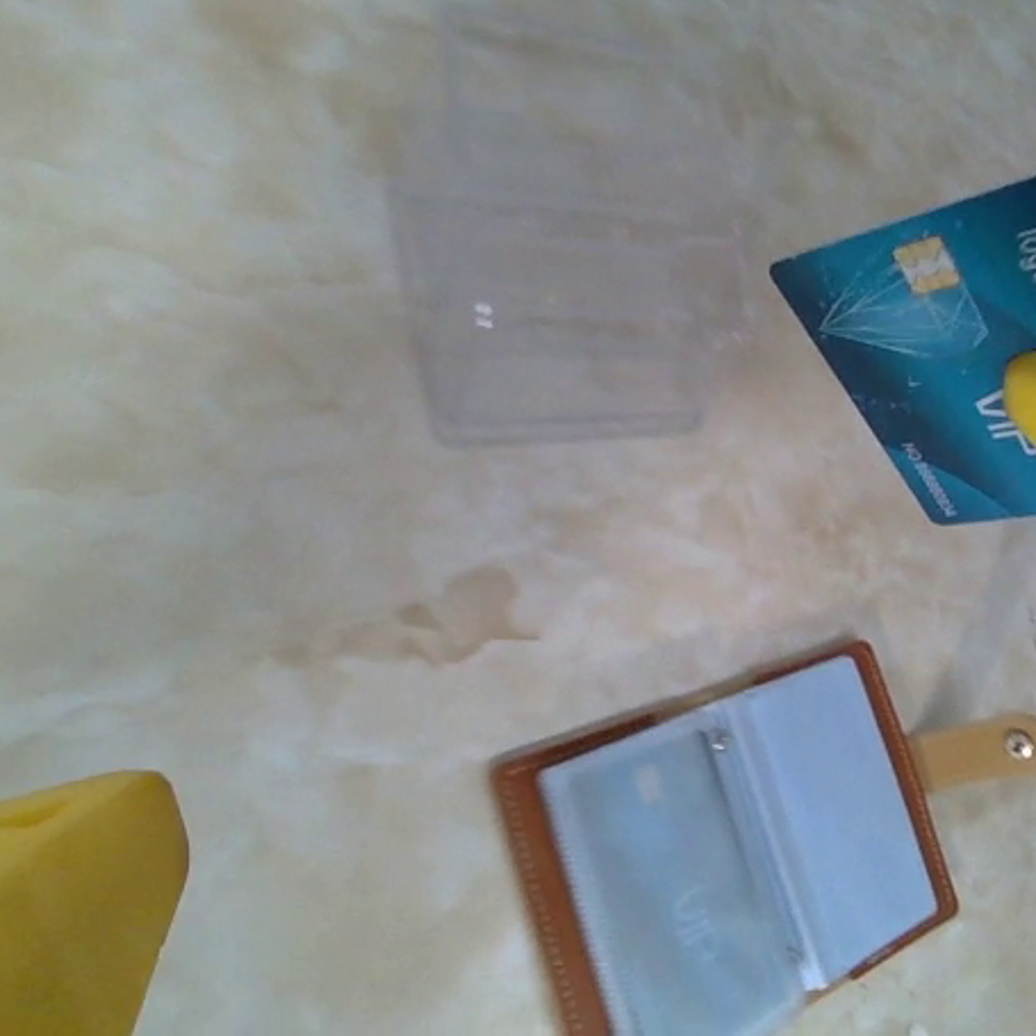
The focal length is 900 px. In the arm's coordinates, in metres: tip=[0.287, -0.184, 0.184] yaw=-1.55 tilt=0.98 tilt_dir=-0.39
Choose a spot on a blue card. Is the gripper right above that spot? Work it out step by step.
Blue card: pixel (943, 354)
Going straight down, the gripper lands at: (282, 858)
Gap right in the image ~ 0.076 m
Gap up in the image ~ 0.087 m
Image right, in the arm's axes = (cos(yaw), sin(yaw)) = (cos(-1.55), sin(-1.55)) = (0.021, -1.000)
Image up, in the arm's axes = (-sin(yaw), cos(yaw)) = (1.000, 0.021)
Move = gap right * image right + gap up * image up = 0.076 * (0.021, -1.000) + 0.087 * (1.000, 0.021) = (0.089, -0.074) m
Target = tip + move = (0.287, -0.184) + (0.089, -0.074) = (0.376, -0.258) m
Distance to move = sqrt(0.089**2 + (-0.074)**2) = 0.116 m
Lined up (within 0.02 m)? 0.116 >= 0.02, so no
